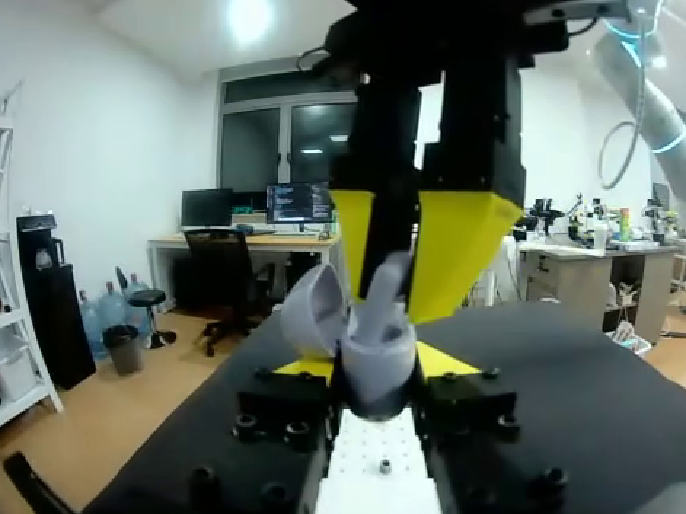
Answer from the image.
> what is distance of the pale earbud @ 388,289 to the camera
Roughly 8 centimetres.
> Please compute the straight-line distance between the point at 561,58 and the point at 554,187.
Roughly 137 centimetres.
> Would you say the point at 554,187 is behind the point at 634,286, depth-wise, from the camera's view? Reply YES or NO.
YES.
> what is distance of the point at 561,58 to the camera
Roughly 197 centimetres.
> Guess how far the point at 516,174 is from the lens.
Roughly 7 centimetres.
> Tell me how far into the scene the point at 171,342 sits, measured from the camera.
Roughly 201 centimetres.
